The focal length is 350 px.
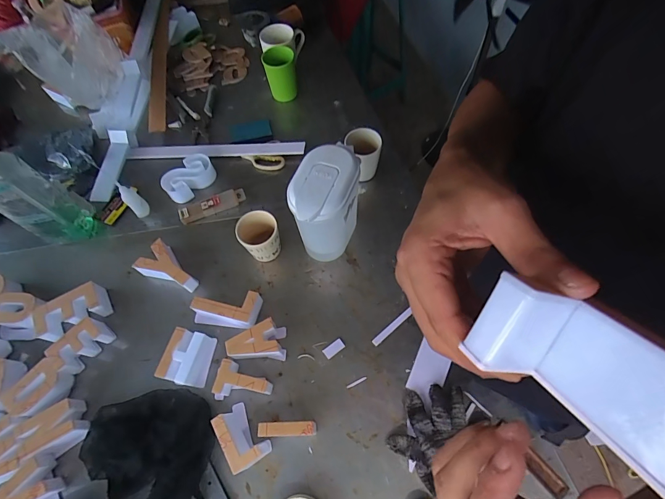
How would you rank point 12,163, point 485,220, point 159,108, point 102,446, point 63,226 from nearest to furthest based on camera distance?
1. point 485,220
2. point 102,446
3. point 12,163
4. point 63,226
5. point 159,108

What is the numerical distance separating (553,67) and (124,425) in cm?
70.1

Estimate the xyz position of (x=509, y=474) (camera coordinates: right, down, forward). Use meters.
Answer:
(0.075, 0.096, 0.150)

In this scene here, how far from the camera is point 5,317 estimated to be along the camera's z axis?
0.641 metres

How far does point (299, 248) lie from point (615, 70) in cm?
54.5

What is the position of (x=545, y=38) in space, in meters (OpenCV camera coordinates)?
(0.165, -0.164, 0.273)

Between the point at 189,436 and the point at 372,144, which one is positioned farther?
the point at 372,144

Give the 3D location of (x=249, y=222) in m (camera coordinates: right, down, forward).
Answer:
(-0.151, -0.049, 0.643)

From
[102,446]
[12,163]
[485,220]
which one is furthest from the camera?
[12,163]

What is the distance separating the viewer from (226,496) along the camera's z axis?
0.526 m

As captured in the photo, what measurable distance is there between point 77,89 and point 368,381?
96.2 centimetres

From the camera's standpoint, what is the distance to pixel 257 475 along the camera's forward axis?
1.765ft

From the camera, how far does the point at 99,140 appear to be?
2.867 feet

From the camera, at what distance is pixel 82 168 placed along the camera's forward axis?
0.799m

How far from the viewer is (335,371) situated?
23.37 inches

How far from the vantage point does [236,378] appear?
0.557 meters

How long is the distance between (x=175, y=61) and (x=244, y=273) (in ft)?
2.393

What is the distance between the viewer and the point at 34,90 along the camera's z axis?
1.108 meters

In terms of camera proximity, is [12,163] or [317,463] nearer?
[317,463]

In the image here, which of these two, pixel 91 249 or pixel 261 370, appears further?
pixel 91 249

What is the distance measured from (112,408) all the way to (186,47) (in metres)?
0.979

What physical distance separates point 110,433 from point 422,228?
590mm

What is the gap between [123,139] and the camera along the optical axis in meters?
0.846
